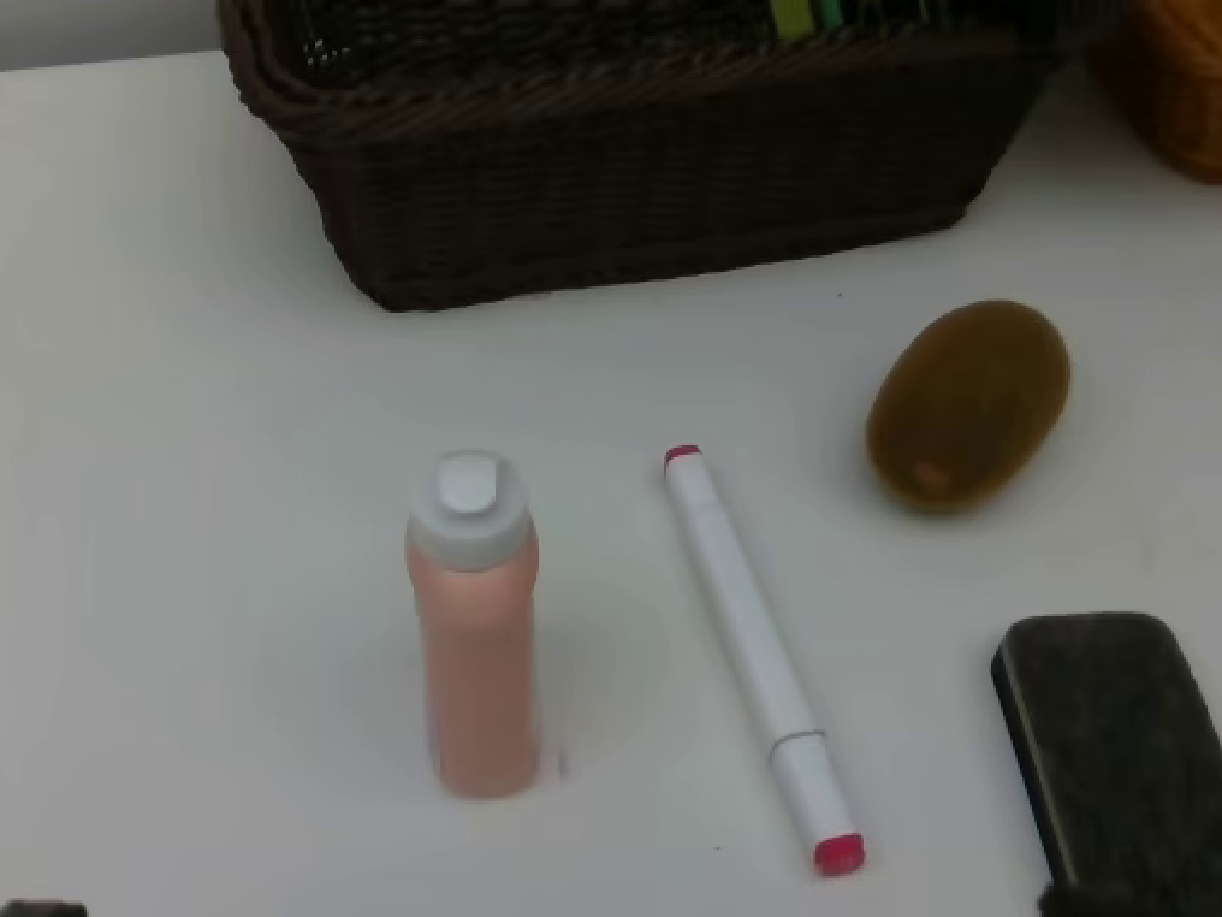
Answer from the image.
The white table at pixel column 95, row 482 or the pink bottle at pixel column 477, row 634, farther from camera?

The white table.

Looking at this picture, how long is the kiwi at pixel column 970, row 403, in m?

0.075 metres.

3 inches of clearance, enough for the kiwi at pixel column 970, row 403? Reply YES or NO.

YES.

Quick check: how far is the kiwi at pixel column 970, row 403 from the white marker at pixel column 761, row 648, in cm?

10.5 centimetres.

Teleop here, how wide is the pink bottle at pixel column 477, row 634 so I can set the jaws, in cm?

2.9 centimetres.

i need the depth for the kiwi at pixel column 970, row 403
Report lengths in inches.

18.2 inches.

